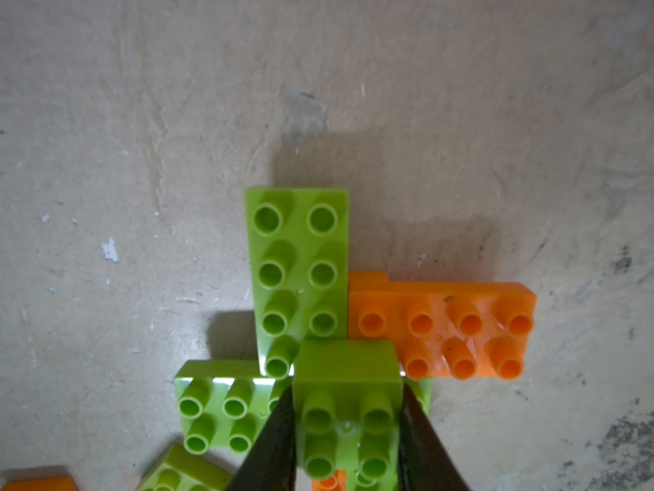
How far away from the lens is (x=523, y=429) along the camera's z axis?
13.7 centimetres

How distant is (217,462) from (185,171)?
13.3cm

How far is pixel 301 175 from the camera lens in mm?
100

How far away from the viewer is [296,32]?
0.287ft

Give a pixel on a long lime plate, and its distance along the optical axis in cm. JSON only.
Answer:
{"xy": [299, 272], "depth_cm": 8.8}

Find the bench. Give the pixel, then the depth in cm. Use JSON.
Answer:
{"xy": [79, 127], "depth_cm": 9.7}

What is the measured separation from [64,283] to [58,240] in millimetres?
17

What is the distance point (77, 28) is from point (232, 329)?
0.348 feet

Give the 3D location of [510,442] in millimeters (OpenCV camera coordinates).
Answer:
(97, 97, 140)

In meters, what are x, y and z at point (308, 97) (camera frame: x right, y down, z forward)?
(-0.006, -0.046, 0.093)

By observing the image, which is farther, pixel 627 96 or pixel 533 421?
pixel 533 421

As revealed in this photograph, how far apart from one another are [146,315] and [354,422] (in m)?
0.093

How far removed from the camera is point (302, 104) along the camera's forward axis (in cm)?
9.3

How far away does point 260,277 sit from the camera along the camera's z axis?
8.7 cm

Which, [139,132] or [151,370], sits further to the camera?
[151,370]

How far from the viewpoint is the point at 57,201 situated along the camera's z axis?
0.341 ft

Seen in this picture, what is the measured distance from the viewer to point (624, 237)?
10.7 cm

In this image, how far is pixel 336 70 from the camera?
0.296 feet

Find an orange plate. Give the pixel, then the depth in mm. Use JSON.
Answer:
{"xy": [440, 327], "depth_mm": 93}

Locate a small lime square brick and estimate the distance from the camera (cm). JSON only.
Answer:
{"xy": [347, 408], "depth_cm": 8.0}
